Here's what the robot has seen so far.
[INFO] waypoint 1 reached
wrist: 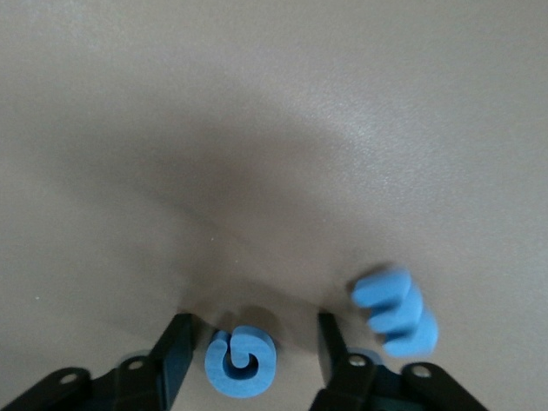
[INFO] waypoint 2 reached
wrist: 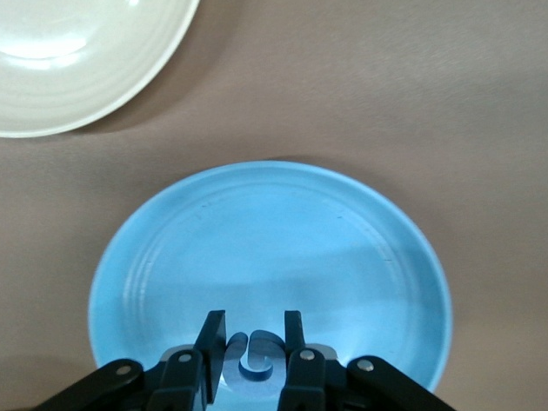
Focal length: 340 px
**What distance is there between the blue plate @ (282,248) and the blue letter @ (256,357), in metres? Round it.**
0.07 meters.

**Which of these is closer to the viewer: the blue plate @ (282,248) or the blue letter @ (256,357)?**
The blue letter.

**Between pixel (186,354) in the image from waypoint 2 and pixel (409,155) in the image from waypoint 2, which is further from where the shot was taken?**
Pixel (409,155) in the image from waypoint 2.

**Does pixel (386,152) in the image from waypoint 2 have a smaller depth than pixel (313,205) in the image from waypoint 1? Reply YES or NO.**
NO.

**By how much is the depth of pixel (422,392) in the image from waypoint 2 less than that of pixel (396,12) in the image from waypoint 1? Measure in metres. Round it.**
0.03 meters.

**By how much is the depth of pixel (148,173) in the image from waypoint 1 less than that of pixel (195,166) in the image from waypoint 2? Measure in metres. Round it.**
0.05 meters.

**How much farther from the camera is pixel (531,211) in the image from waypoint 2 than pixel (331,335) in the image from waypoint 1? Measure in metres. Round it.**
0.06 meters.

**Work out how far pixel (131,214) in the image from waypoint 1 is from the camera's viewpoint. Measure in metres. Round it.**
0.14 meters.

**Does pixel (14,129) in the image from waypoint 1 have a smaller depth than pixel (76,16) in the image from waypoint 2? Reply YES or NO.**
YES.

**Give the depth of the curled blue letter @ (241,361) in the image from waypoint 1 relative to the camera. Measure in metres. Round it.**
0.15 meters.

